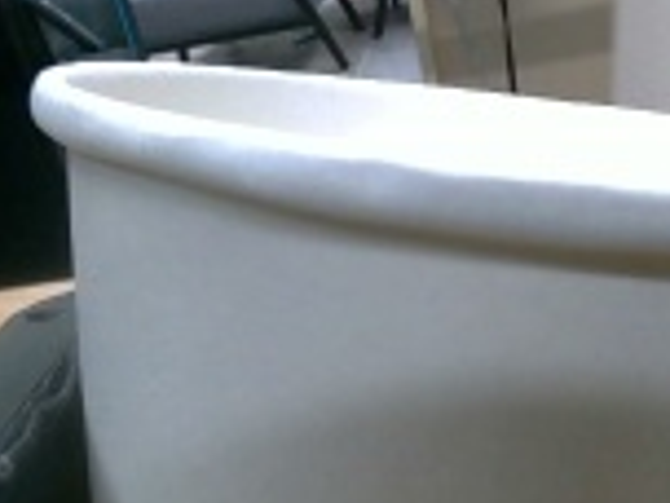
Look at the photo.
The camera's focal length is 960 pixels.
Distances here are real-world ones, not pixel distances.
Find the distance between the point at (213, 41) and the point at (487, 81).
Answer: 1.90 meters
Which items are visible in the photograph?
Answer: A white container with a rolled rim, dark furniture legs, and a dark object at the lower left
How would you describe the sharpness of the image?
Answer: Soft and somewhat blurry
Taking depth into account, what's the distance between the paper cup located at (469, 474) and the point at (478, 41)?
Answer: 1.53 meters
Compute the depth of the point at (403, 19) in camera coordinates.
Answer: 3.74 meters
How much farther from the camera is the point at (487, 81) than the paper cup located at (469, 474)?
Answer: 1.50 meters
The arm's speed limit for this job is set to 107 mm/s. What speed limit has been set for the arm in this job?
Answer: The arm's speed limit is set to 107 mm/s.
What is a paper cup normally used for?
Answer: Holding drinks or food
